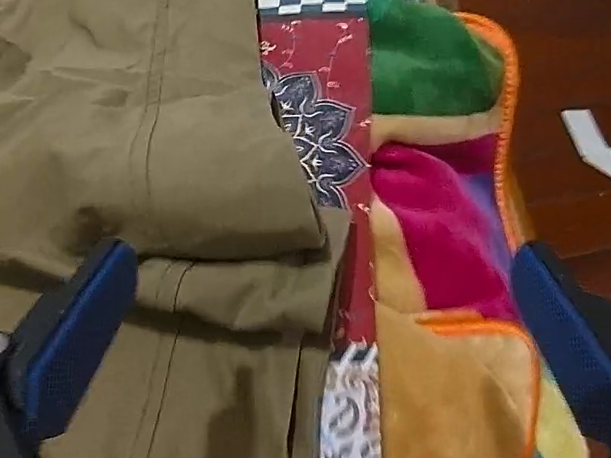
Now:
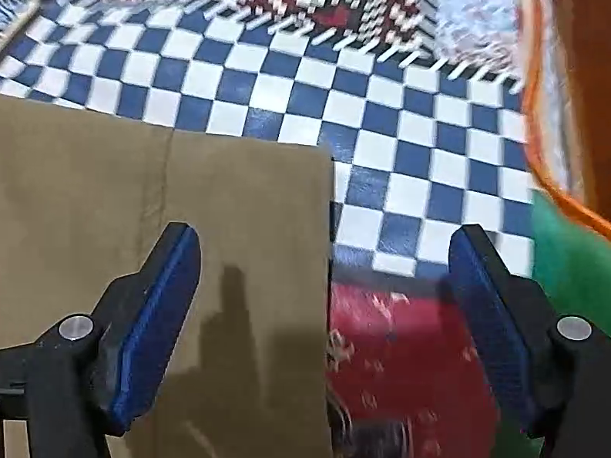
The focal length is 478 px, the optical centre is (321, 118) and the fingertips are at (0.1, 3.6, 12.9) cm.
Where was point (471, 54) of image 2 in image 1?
out of view
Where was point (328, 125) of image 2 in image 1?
out of view
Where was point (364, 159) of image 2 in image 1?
out of view
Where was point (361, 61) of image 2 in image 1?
out of view
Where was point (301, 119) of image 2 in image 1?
out of view
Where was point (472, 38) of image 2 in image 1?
out of view
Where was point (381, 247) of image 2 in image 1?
[282, 3]
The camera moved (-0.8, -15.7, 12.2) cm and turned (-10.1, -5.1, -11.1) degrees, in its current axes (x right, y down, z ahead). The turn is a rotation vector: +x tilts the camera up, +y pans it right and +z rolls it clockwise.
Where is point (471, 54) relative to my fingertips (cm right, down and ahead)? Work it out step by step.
In image 1: out of view, so can't triangulate
Depth by eye ~ 22.9 cm
Right of the camera ~ 7.5 cm
Down from the camera ~ -3.2 cm
Offset = (right, down, depth) - fingertips = (7.5, -3.2, 22.9) - (0.1, 3.6, 12.9) = (7.4, -6.8, 10.0) cm
If I closed now, would that point be between the fingertips? no
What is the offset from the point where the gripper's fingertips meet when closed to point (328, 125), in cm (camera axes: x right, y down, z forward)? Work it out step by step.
In image 1: out of view, so can't triangulate
Depth by eye ~ 20.1 cm
Right of the camera = (x - centre x) * depth / focal length = (328 - 321) * 20.1 / 478 = 0.3 cm
Down from the camera = (y - centre y) * depth / focal length = (125 - 118) * 20.1 / 478 = 0.3 cm
Offset = (right, down, depth) - fingertips = (0.3, 0.3, 20.1) - (0.1, 3.6, 12.9) = (0.2, -3.3, 7.2) cm
If I closed now, would that point be between the fingertips? no
